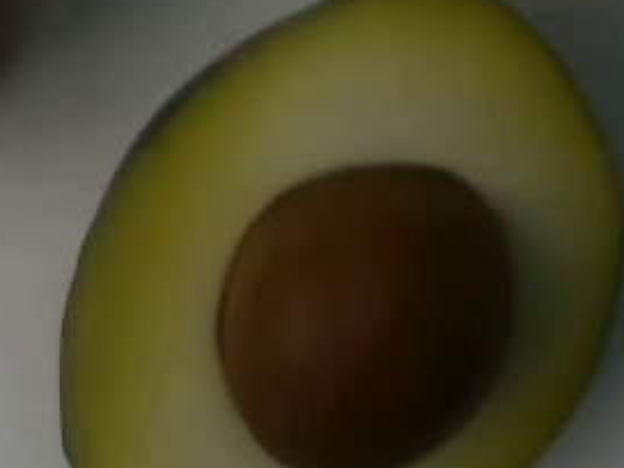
Of the two, pixel (620,349) and the avocado at pixel (354,308), the one nearest the camera is the avocado at pixel (354,308).
From the viewpoint of this photo, pixel (407,264) is 15.8 cm away.
The straight-line distance between the avocado at pixel (354,308) and pixel (407,264) is 0.8 cm.
The distance from the camera to pixel (377,24) is 17.0 cm.
The 3D distance between pixel (8,207) and pixel (264,267) comes to 6.7 cm.
